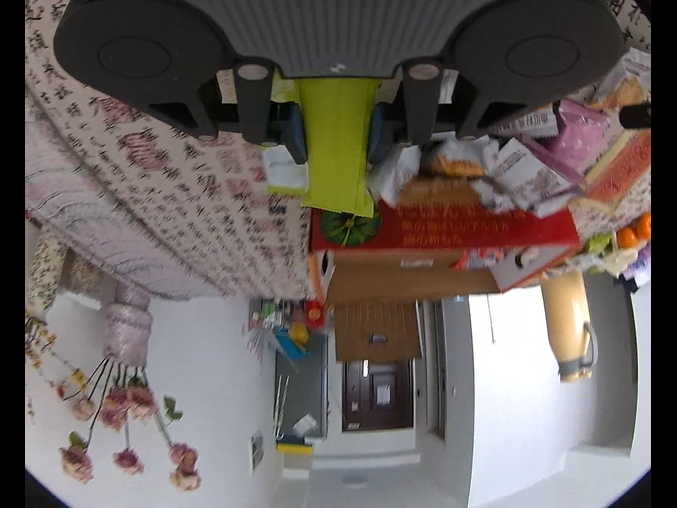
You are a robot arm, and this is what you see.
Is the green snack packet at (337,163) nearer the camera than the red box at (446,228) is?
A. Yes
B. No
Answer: A
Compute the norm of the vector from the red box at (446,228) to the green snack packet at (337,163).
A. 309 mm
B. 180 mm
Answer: B
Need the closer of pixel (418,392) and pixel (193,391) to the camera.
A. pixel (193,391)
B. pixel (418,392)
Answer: A
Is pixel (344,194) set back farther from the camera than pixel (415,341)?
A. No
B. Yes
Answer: A
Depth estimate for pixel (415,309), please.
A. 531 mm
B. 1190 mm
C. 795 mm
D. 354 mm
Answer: B
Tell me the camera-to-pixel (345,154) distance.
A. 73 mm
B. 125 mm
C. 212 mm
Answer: B
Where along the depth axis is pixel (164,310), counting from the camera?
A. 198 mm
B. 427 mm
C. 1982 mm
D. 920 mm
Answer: D
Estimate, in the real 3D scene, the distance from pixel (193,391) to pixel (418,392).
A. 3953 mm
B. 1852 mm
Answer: A
